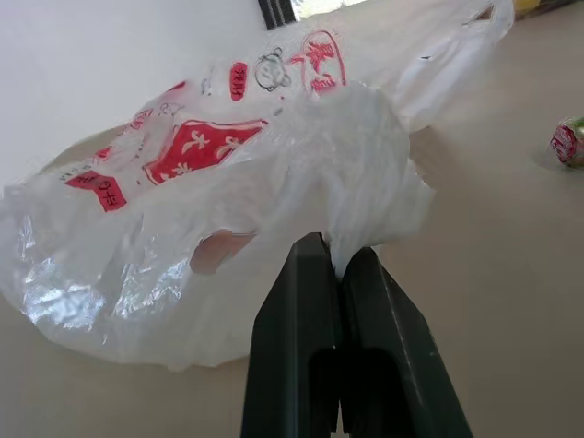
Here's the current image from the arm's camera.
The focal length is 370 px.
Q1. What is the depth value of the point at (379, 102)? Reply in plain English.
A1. The camera is separated from the point at (379, 102) by 4.3 inches.

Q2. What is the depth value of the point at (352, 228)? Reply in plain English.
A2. The camera is separated from the point at (352, 228) by 3.1 inches.

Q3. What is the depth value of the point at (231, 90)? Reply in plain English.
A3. The camera is separated from the point at (231, 90) by 11.7 inches.

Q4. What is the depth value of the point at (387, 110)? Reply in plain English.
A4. The camera is separated from the point at (387, 110) by 4.2 inches.

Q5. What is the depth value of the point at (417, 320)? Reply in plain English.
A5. The camera is separated from the point at (417, 320) by 2.6 inches.

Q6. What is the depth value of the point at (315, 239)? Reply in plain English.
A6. The camera is separated from the point at (315, 239) by 3.1 inches.

